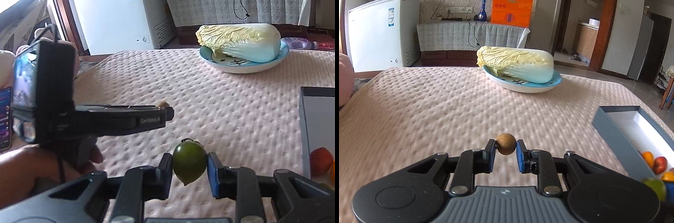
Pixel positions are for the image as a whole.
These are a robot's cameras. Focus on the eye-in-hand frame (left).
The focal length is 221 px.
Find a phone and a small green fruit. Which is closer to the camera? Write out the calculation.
Phone: at (0, 120), depth ~ 37.3 cm
Small green fruit: at (189, 166), depth ~ 13.1 cm
Depths: 13.1 < 37.3
Closer: small green fruit
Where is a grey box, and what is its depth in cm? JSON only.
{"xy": [304, 129], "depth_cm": 23.5}
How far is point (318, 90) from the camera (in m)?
0.28
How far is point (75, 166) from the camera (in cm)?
17.7
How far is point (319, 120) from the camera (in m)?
0.28
